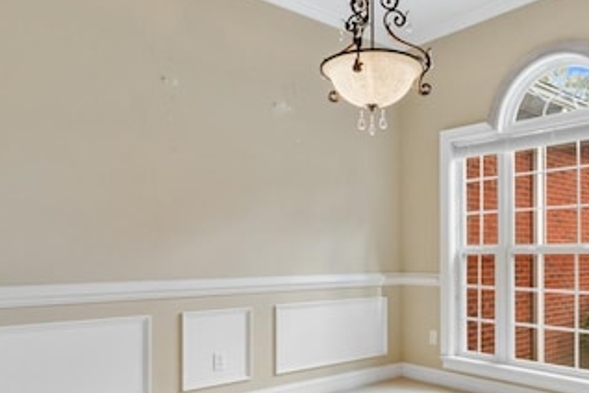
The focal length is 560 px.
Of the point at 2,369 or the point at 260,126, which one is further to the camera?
the point at 260,126

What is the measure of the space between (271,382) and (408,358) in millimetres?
1355

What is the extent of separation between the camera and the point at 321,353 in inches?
165

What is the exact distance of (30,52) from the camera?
10.7 ft

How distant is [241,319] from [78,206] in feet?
4.09

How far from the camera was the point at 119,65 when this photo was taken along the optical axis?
11.6 ft

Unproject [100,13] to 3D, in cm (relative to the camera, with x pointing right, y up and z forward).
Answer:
(-108, 102, 350)

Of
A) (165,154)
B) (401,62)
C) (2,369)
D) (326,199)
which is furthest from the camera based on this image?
(326,199)

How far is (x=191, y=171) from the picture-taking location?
12.2ft

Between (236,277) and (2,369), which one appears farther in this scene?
(236,277)

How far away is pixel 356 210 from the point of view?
455cm

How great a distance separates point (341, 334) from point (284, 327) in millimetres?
555

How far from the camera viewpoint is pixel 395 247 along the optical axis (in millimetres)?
4797

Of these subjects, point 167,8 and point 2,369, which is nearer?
point 2,369

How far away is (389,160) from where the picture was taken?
4829 mm

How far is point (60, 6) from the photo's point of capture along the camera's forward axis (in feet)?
11.1

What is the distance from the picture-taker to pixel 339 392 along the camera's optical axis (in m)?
4.23

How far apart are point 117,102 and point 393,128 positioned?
2.34m

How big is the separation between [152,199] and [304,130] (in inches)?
50.9

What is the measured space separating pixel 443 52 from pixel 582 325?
2.39 m

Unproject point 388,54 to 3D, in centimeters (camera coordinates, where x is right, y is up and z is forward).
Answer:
(42, 61, 249)

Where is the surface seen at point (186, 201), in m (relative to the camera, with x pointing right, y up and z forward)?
(-0.67, -0.04, 3.69)

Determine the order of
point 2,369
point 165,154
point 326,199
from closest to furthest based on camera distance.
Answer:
point 2,369
point 165,154
point 326,199
